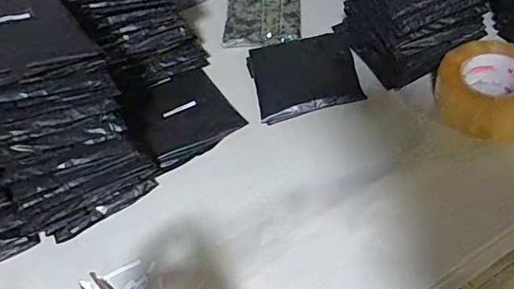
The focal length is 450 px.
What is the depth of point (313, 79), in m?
0.627
